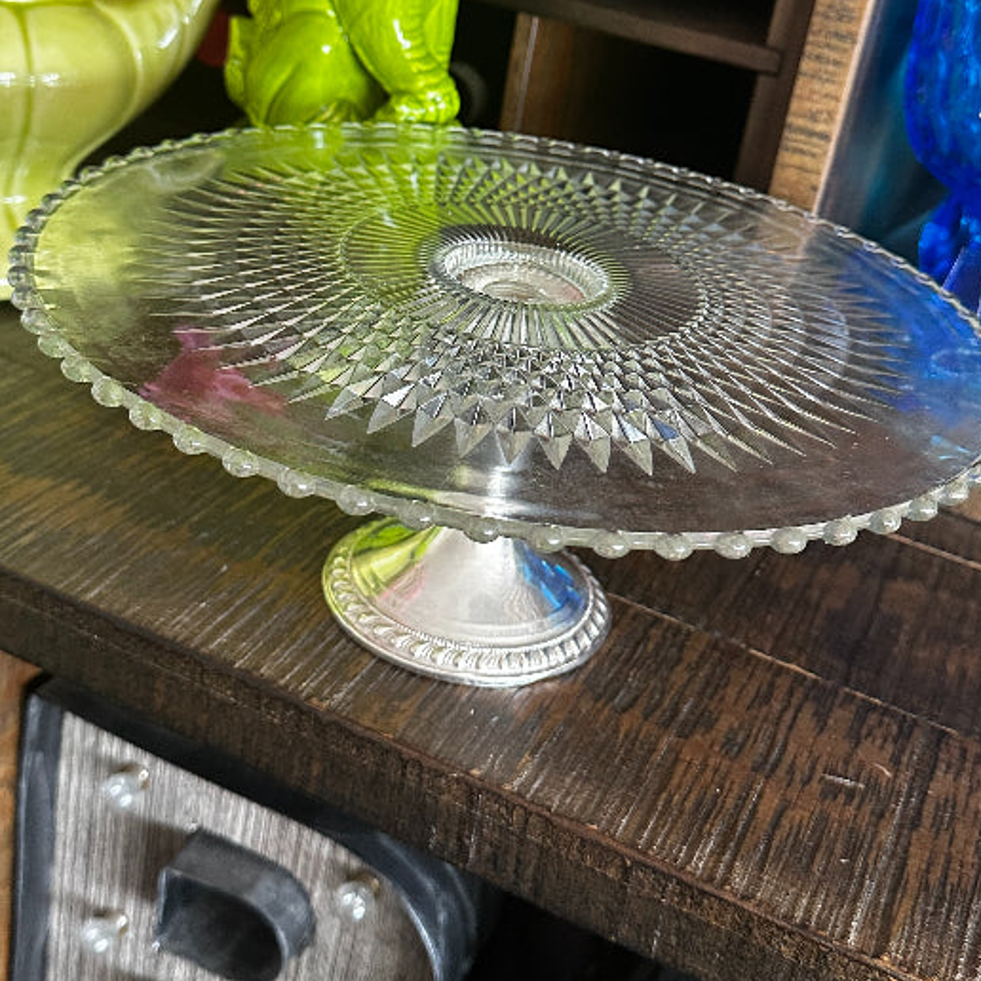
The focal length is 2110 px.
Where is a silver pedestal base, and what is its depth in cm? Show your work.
Position in the image: (462, 603)
Opposite edges: (326, 577), (603, 630)
Apparent size = √((603 - 326)² + (630 - 577)²) = 282 px
Actual size ≈ 8.9 cm
Distance from the camera = focal length × actual size / apparent size = 2110 × 8.9 / 282 = 66.6 cm
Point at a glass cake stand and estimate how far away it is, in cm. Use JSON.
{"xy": [514, 365], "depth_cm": 61.0}
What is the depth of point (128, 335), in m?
0.59
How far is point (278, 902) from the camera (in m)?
0.68
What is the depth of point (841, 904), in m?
0.58
